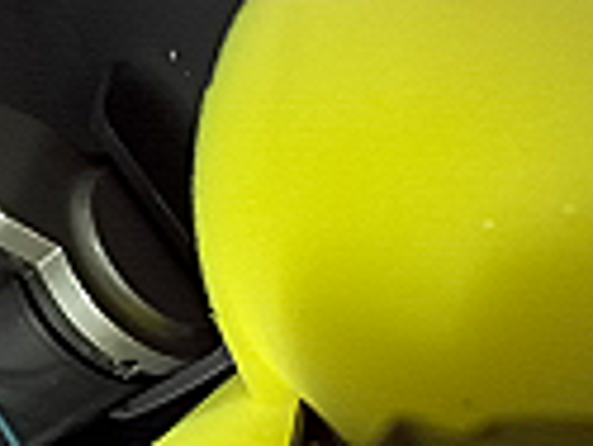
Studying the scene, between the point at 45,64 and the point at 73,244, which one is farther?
the point at 45,64

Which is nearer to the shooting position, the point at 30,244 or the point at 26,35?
the point at 30,244

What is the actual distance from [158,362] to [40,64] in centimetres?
23.8

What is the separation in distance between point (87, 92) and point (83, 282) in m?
0.162

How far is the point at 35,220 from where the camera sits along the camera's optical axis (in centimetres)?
17.0

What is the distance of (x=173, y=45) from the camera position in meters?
0.253

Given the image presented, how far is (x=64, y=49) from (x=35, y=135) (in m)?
0.115

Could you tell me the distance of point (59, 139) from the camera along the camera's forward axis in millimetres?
212

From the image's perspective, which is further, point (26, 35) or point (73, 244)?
point (26, 35)

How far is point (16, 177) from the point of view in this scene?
0.579 feet

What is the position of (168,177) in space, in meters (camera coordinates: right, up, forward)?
(-0.074, 0.026, 0.235)

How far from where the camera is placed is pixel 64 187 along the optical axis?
0.635ft

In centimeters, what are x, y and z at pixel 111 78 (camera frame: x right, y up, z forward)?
(-11.1, 8.7, 24.4)

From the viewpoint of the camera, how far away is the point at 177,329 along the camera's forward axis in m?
0.199

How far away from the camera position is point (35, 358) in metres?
0.189

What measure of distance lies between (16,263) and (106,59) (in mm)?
159

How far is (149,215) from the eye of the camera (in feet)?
0.741

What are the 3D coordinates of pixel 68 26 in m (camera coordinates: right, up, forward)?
(-0.157, 0.136, 0.277)

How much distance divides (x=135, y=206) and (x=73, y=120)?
0.385ft

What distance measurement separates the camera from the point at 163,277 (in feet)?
0.682

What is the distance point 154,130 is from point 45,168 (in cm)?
7.1
